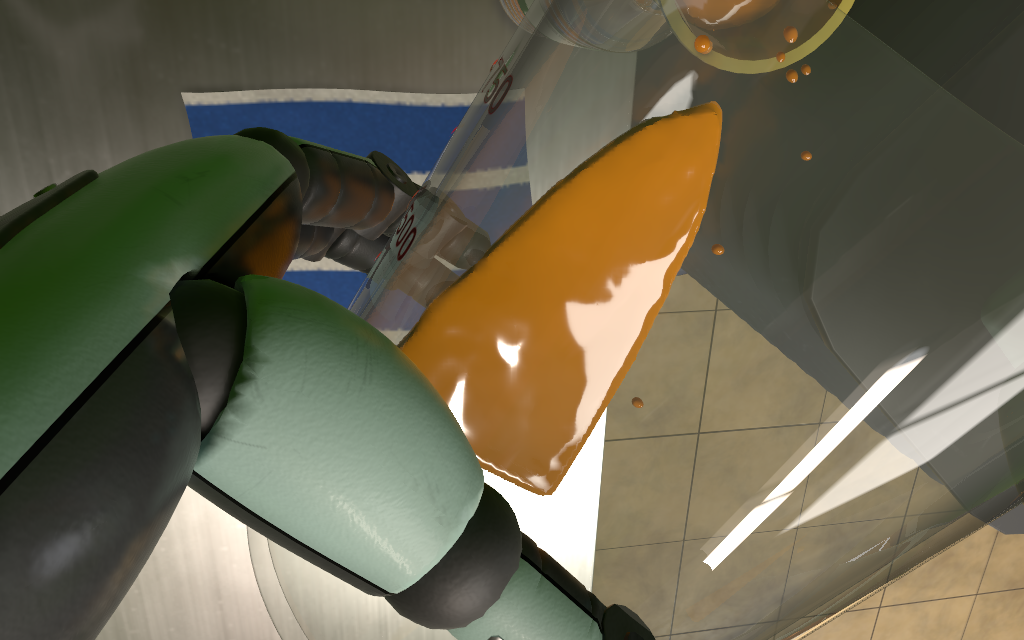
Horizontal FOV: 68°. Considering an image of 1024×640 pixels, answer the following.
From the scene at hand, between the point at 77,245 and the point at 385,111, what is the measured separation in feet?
1.233

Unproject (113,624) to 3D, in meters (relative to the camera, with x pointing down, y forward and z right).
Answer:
(0.214, 0.529, -0.280)

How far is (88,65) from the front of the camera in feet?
1.289

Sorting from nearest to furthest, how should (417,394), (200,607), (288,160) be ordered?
(417,394)
(288,160)
(200,607)

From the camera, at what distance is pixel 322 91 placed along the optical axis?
0.417m

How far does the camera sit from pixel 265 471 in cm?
7.5

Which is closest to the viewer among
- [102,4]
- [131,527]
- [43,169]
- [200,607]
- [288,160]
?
[131,527]

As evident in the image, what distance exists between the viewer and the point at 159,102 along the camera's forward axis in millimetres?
406

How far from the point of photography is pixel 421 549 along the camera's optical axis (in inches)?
3.29

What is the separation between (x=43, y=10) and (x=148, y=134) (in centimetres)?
7.4

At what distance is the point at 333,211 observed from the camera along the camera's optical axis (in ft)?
0.433

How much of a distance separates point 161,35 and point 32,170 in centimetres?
10.3

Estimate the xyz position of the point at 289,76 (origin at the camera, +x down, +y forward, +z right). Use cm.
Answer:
(-13.4, 41.3, -12.2)

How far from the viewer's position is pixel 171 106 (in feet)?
1.338

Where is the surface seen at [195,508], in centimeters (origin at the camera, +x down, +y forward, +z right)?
(12.7, 50.6, -21.3)

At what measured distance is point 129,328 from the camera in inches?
2.62

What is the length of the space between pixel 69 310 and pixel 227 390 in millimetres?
16

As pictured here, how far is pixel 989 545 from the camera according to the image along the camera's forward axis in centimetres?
202.4

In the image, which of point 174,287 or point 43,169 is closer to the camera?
point 174,287

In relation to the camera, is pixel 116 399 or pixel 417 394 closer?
pixel 116 399

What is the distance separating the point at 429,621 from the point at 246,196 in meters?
0.056

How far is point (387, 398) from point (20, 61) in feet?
1.356

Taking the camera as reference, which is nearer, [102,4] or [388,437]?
[388,437]
